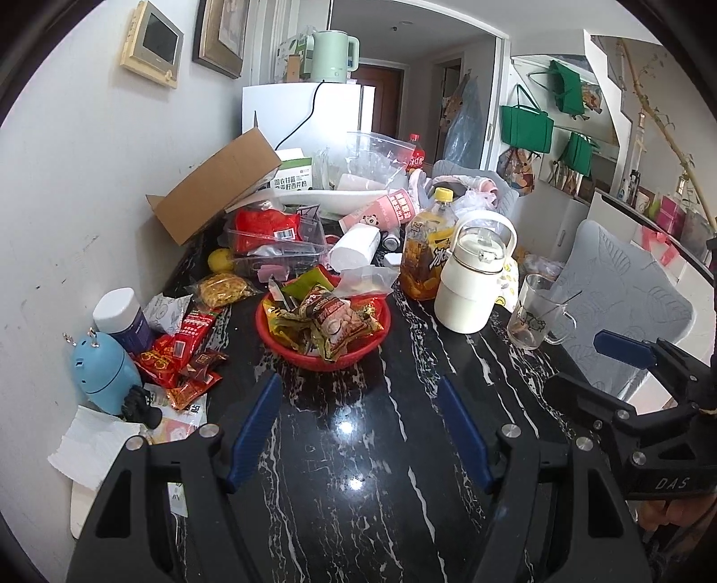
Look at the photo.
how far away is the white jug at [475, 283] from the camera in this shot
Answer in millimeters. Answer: The white jug at [475, 283] is at a depth of 366 mm.
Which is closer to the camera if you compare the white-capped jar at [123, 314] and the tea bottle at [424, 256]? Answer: Of the tea bottle at [424, 256] and the white-capped jar at [123, 314], the one nearer the lens is the white-capped jar.
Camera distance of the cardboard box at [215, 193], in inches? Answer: The cardboard box at [215, 193] has a depth from the camera of 15.4 in.
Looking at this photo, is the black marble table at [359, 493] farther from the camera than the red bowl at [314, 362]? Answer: nope
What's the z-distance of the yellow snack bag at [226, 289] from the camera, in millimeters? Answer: The depth of the yellow snack bag at [226, 289] is 441 mm.
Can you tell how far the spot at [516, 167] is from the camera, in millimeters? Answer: The distance between the lens and the spot at [516, 167] is 1641 mm.
